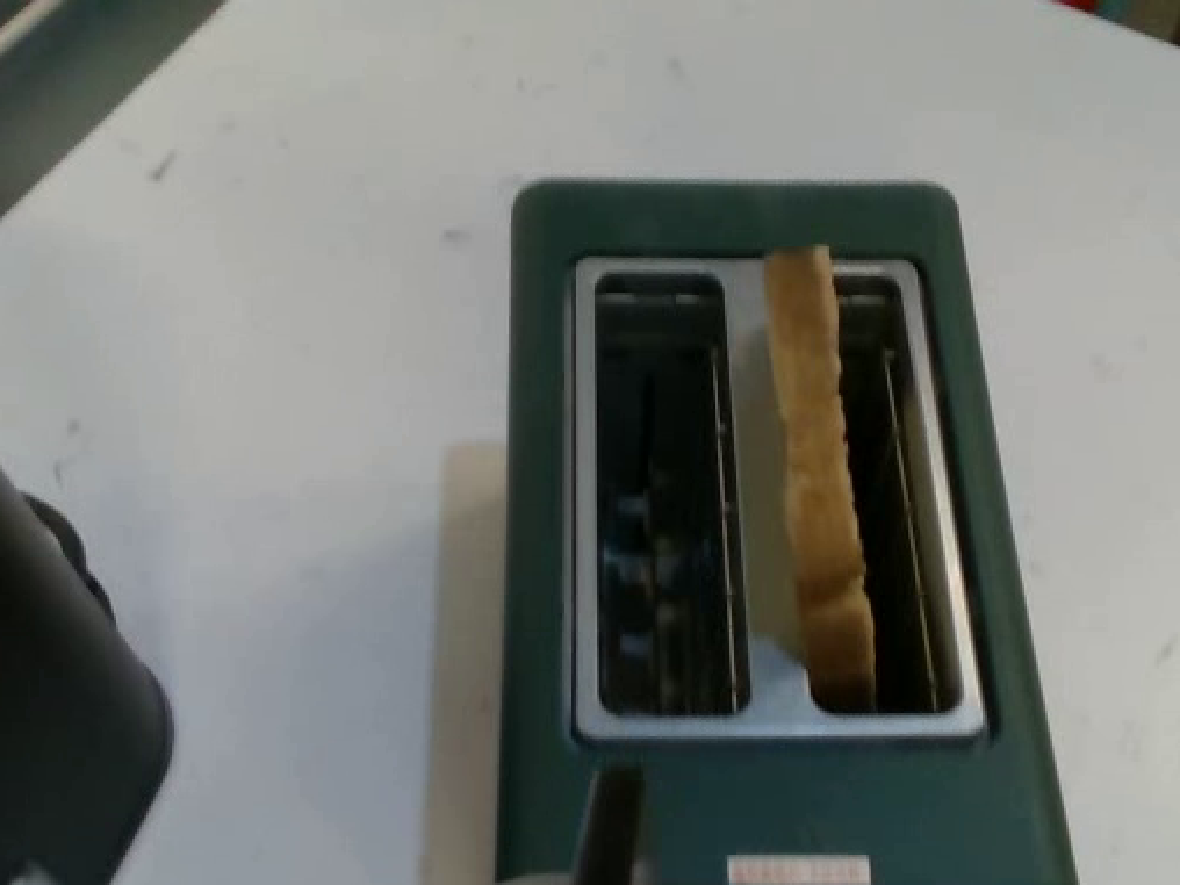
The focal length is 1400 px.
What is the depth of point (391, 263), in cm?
58.2
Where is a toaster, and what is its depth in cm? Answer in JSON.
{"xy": [781, 862], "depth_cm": 29.8}
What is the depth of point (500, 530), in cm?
52.1
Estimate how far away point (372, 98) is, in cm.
62.8
